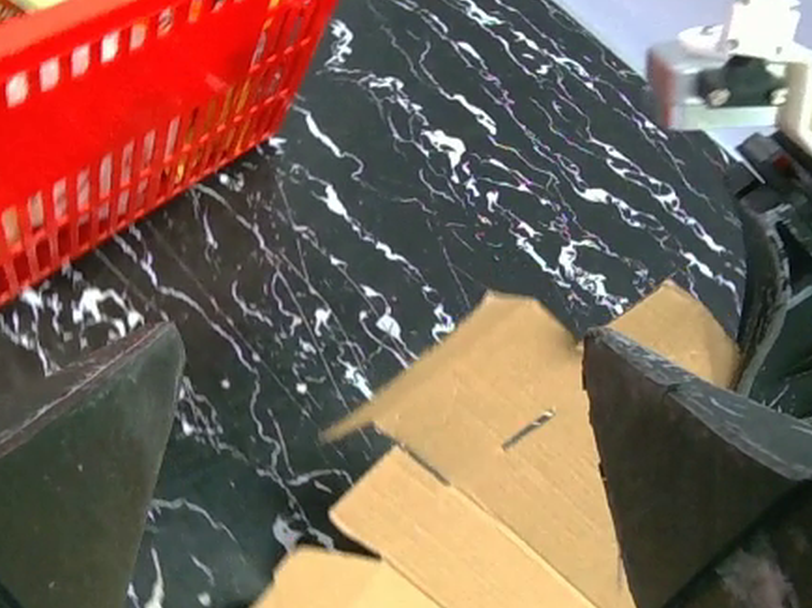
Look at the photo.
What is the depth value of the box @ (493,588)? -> The box @ (493,588) sits about 35.2 centimetres away.
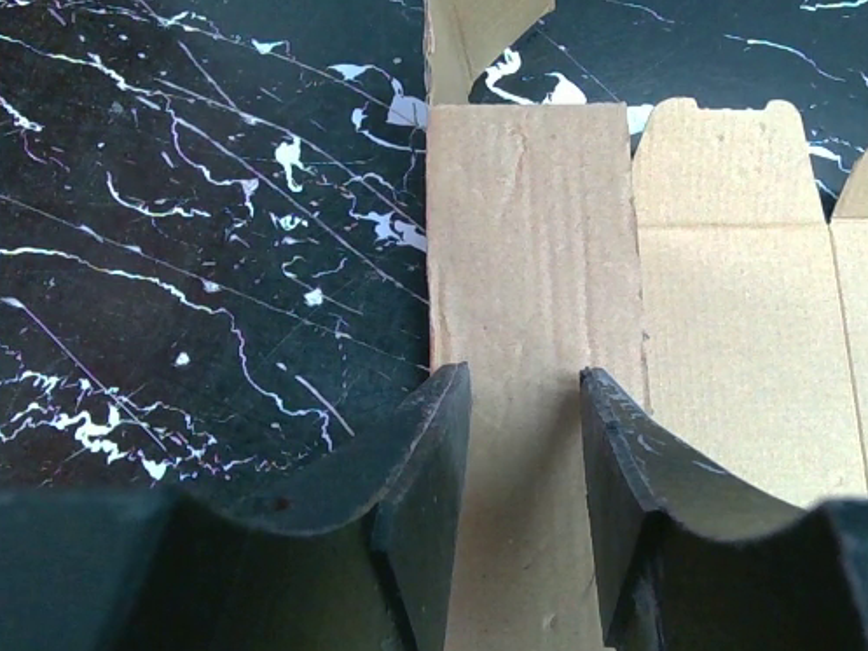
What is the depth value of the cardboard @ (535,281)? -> The cardboard @ (535,281) sits about 15.8 centimetres away.
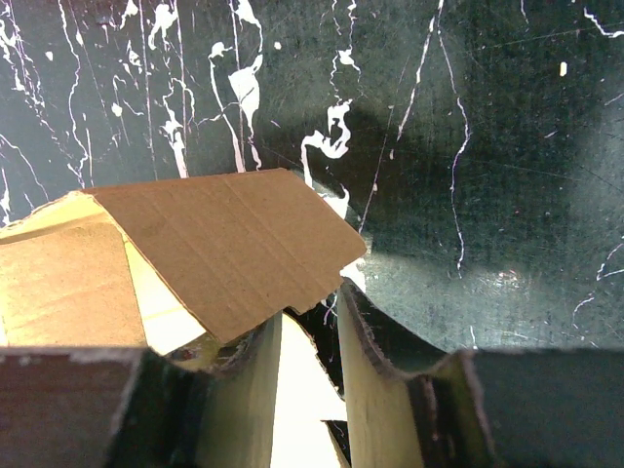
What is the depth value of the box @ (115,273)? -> The box @ (115,273) sits about 12.8 centimetres away.
